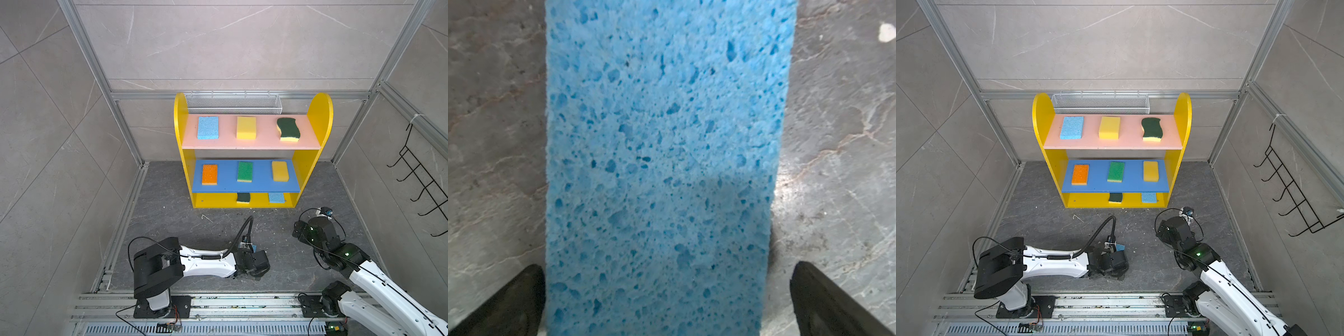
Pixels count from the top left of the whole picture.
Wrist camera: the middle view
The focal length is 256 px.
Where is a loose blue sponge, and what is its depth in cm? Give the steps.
Pixel: (660, 137)
Edge pixels: (547, 141), (778, 165)
Size in the image = √((778 − 547)² + (165 − 141)²) = 232 px
Physical size ≈ 7.4 cm
Distance = focal length × physical size / size in the image = 256 × 7.4 / 232 = 8.2 cm
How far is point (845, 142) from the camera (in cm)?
10.1
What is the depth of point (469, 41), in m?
0.088
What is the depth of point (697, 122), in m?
0.081
